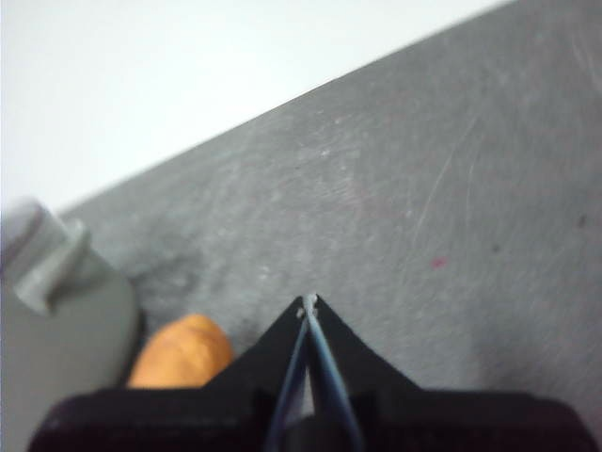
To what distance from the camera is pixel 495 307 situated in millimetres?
246

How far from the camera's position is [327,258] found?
1.170 ft

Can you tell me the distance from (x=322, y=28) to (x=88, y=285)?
55.0 centimetres

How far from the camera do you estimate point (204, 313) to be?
38.1 centimetres

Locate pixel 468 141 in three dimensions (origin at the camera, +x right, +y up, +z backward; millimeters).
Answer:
(146, 76, -389)

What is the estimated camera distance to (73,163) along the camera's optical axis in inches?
34.37

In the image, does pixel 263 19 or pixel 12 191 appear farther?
pixel 12 191

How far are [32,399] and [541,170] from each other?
0.389 metres

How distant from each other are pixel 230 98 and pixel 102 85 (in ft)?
0.753

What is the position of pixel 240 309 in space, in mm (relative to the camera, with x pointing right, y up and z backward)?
(-58, -72, -360)

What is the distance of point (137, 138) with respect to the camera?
83.3 centimetres

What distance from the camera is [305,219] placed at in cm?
42.2

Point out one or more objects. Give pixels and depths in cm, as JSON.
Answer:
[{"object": "pot", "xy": [56, 321], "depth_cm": 30.1}, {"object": "potato", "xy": [183, 353], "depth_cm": 26.4}]

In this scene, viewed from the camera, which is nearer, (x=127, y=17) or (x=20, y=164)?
(x=127, y=17)

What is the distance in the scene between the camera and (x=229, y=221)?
0.498 metres

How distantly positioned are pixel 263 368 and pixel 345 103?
0.576m

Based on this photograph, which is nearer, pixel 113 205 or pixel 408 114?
pixel 408 114

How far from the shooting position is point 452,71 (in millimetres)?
527
